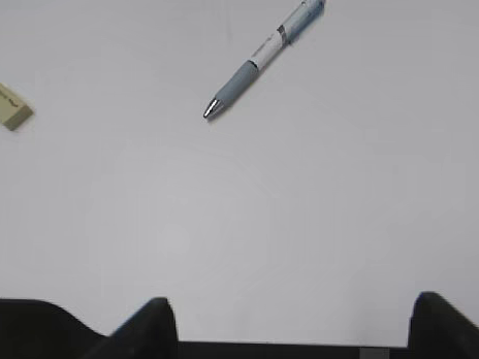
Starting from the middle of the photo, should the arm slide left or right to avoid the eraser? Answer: right
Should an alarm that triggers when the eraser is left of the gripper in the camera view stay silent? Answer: no
